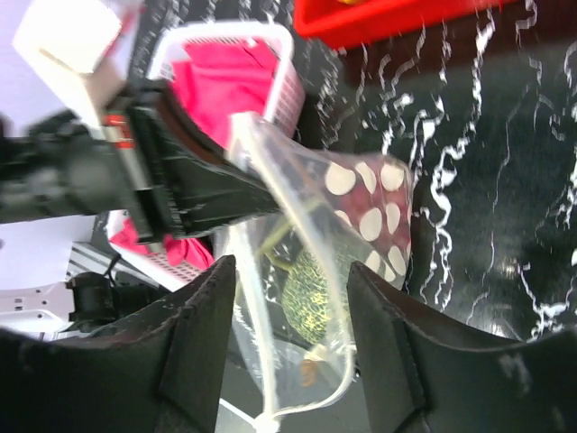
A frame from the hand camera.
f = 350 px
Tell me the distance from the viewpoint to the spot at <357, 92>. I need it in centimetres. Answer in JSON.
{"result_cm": 46.1}
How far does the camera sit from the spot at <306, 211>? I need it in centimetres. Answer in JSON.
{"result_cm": 20.4}
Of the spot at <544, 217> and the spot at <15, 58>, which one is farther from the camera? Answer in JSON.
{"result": "spot at <15, 58>"}
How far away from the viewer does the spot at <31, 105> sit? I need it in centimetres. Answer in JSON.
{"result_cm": 70.8}
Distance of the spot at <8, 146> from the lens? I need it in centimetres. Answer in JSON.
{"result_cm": 20.1}
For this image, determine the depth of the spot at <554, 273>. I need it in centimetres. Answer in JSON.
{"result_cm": 32.6}
